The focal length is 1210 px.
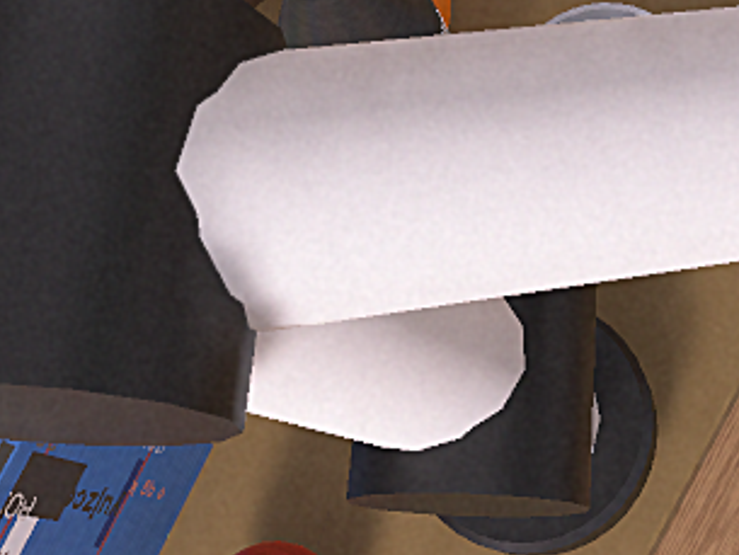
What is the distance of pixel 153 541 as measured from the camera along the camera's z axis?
0.610 m

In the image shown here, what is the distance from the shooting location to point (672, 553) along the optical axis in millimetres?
1144

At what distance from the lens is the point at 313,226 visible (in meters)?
0.272

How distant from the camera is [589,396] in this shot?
43.8 cm

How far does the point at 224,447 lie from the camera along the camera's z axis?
62.6 cm

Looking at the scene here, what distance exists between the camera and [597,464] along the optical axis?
1.749ft

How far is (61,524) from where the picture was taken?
53.6 cm

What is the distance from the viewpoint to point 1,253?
254 millimetres
